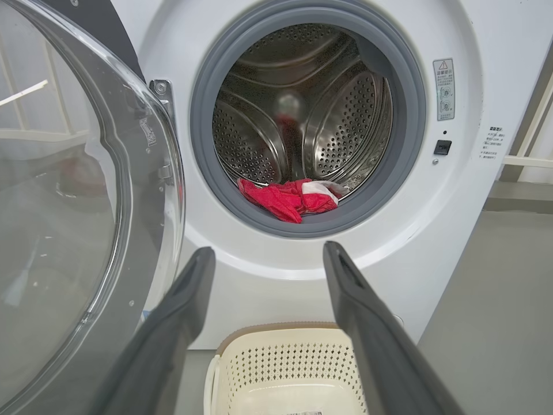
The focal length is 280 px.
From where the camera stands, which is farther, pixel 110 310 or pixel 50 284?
pixel 110 310

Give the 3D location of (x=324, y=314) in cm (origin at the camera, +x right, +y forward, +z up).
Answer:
(8.9, 53.5, -20.1)

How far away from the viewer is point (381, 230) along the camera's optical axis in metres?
0.47

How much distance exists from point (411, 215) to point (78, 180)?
17.78 inches

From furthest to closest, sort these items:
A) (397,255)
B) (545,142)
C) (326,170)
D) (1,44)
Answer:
(545,142) → (326,170) → (397,255) → (1,44)

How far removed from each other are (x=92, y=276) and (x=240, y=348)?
29.9 cm

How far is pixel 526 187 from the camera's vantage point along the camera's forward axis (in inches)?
55.18

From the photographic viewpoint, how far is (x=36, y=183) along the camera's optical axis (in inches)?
8.01

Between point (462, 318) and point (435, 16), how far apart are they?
701 mm

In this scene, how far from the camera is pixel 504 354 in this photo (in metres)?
0.62

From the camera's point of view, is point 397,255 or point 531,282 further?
point 531,282

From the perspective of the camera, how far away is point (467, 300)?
0.77 m

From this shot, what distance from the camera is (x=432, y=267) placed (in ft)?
1.62

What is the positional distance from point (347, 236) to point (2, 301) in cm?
42.6

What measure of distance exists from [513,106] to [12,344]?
593 mm

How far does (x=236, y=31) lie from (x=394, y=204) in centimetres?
33.8

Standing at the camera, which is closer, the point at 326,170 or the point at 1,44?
the point at 1,44

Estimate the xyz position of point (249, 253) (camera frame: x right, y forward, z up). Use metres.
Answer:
(-0.047, 0.485, -0.078)

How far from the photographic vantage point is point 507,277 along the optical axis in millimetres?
872

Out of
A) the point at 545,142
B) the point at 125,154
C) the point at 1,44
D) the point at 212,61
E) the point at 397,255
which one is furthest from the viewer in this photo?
the point at 545,142

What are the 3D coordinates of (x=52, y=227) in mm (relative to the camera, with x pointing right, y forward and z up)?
(-180, 223, -16)

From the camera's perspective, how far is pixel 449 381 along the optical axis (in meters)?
0.56

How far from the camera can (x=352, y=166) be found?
768mm
